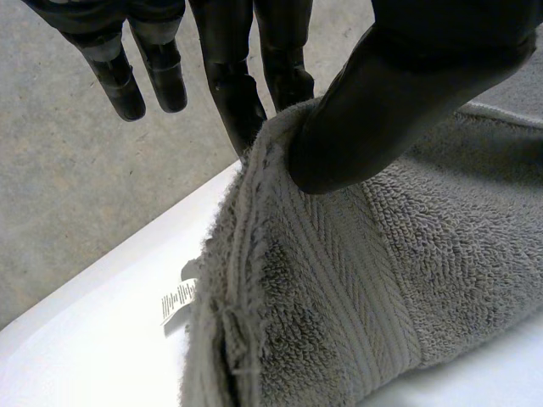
Operator: Please tell me the depth of the spot at (212, 179) as seen from the camera. [inches]
Robot: About 27.6 inches from the camera.
Operator: What's the camera's distance to the spot at (148, 162)? [inches]
Robot: 25.2 inches from the camera.
Operator: Okay, the spot at (46, 132) versus the spot at (197, 91): which one's closer to the camera?
Robot: The spot at (46, 132) is closer to the camera.
